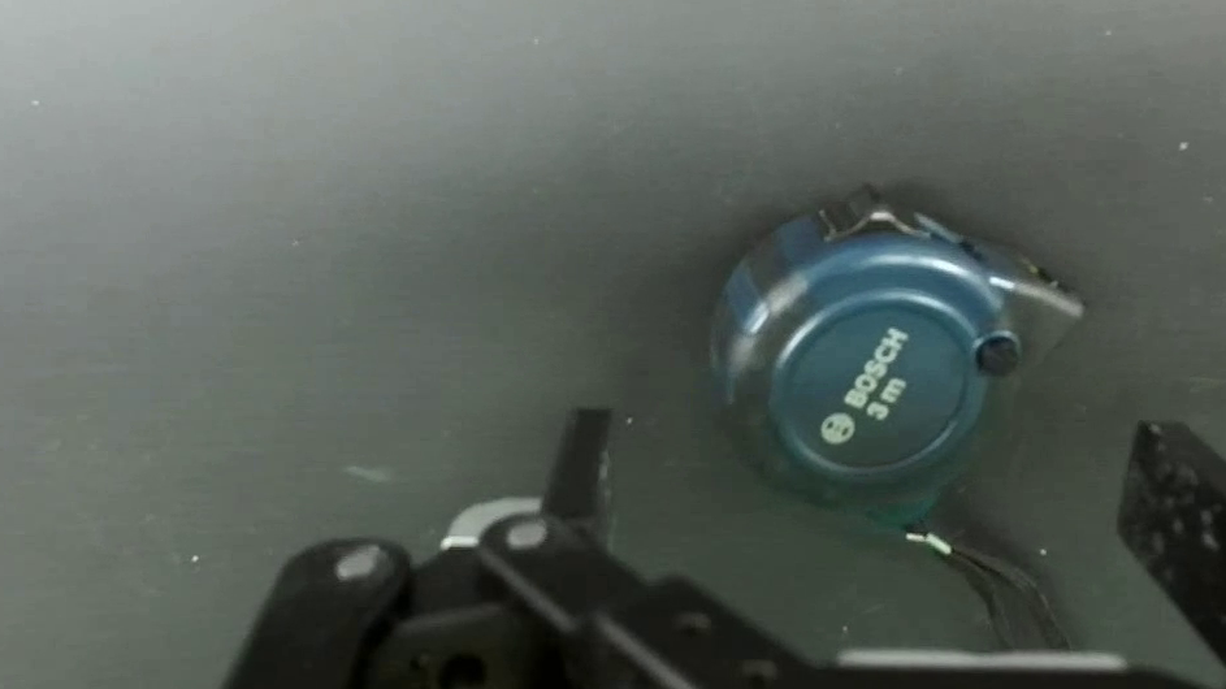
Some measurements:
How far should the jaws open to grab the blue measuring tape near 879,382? Maybe 6.0 centimeters.
